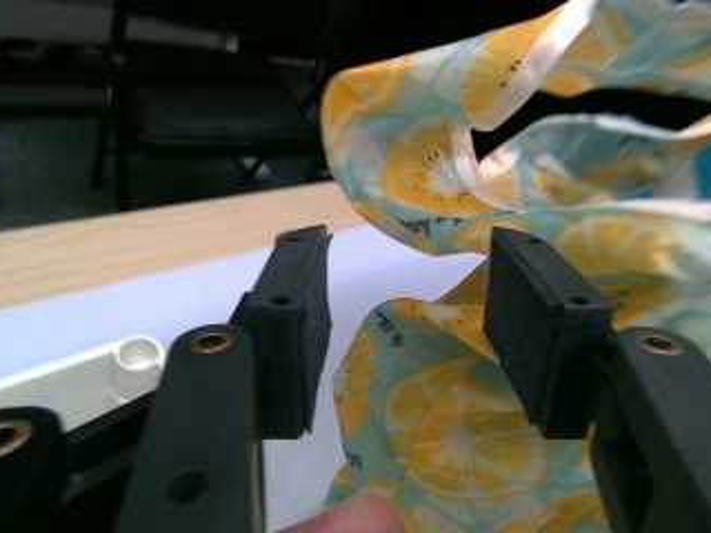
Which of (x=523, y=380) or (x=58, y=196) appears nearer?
(x=523, y=380)

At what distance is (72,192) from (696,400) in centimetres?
150.2

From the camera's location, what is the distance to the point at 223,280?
370mm

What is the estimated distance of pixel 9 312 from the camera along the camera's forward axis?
0.987ft

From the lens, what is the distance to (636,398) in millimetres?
62

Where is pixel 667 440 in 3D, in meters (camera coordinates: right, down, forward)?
(0.036, 0.020, 0.054)

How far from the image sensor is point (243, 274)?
1.249ft

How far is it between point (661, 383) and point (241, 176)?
1614mm

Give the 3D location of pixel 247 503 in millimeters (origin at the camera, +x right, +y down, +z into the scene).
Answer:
(-10, 23, 47)

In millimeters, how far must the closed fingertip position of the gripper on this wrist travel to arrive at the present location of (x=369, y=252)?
337

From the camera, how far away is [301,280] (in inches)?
3.43

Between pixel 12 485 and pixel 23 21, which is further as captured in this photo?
pixel 23 21

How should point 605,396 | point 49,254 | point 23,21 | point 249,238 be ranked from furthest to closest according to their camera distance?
point 23,21, point 249,238, point 49,254, point 605,396

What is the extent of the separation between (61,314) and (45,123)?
145.8 centimetres

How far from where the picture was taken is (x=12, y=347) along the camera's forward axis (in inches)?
11.19

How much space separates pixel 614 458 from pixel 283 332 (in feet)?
0.177

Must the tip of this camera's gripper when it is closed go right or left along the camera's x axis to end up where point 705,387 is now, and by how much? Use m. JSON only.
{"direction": "right", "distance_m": 0.031}

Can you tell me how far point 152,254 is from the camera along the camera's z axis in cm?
37.7

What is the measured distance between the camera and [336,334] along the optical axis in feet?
1.186

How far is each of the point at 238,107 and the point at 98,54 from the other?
3.660ft

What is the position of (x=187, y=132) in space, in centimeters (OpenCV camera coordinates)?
(-31.7, -25.4, 92.6)

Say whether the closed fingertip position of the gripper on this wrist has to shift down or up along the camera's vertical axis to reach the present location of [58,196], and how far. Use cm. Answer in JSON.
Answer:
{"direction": "up", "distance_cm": 18.4}

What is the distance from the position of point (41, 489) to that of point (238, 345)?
2.8cm

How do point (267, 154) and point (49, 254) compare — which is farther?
point (267, 154)

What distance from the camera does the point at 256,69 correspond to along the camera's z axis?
116.9cm

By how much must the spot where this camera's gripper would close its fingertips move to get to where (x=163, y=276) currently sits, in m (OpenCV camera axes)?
(-0.154, 0.005, 0.246)

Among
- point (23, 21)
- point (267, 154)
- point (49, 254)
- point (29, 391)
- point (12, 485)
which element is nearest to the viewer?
point (12, 485)
